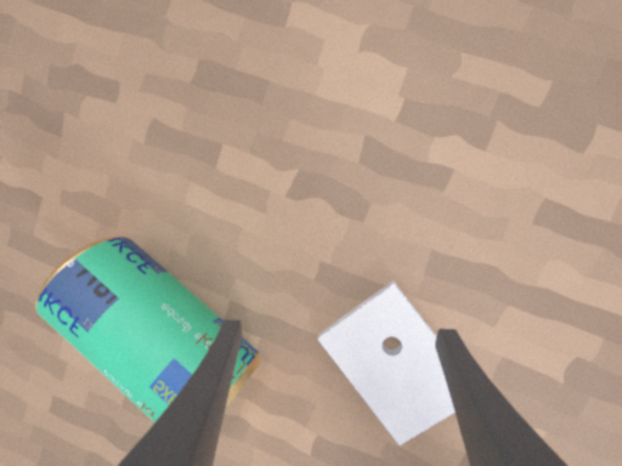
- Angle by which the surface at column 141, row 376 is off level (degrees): 2
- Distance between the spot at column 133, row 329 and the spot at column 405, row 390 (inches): 6.4
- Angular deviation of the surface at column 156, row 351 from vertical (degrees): 62
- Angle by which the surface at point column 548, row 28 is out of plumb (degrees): 90
